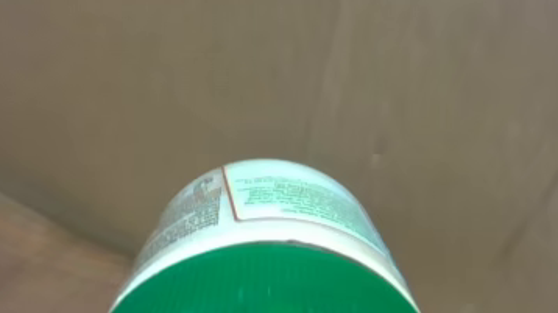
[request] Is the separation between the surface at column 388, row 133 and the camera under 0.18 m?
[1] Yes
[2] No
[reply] 2
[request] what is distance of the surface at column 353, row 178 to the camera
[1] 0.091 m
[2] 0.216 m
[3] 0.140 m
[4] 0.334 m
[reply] 4
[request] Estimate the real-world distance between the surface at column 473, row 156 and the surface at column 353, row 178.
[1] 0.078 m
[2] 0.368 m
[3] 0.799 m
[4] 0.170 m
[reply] 1
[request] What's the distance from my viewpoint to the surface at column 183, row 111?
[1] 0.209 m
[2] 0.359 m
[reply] 2
